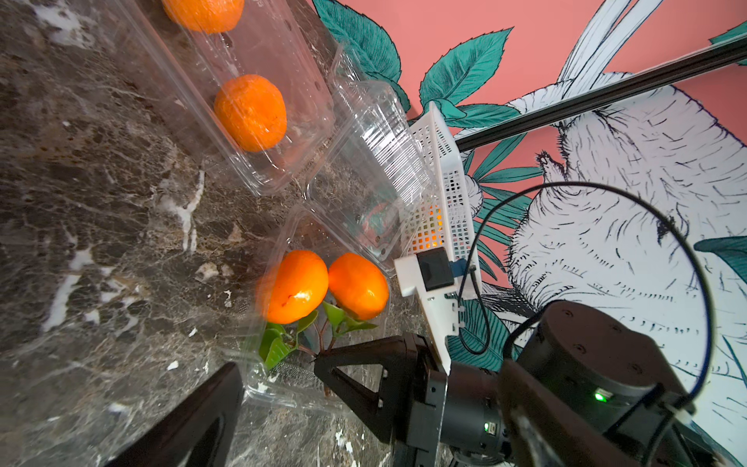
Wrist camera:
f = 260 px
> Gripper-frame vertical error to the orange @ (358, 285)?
Down 4.9 centimeters
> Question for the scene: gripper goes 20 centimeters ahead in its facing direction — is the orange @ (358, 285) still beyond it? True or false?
False
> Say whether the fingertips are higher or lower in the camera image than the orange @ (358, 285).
Lower
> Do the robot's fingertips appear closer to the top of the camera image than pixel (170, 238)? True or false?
False
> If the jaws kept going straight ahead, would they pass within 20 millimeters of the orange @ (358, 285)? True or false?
False
